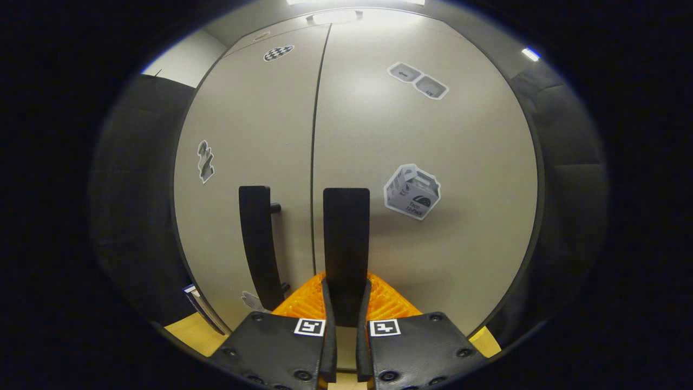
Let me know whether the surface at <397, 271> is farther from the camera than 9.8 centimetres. Yes.
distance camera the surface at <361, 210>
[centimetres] 10.1 centimetres.
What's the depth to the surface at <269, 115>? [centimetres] 14.3 centimetres.
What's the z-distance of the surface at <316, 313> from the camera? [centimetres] 7.6 centimetres.
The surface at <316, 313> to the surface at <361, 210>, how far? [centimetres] 7.3 centimetres.
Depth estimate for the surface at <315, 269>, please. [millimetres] 148 millimetres.
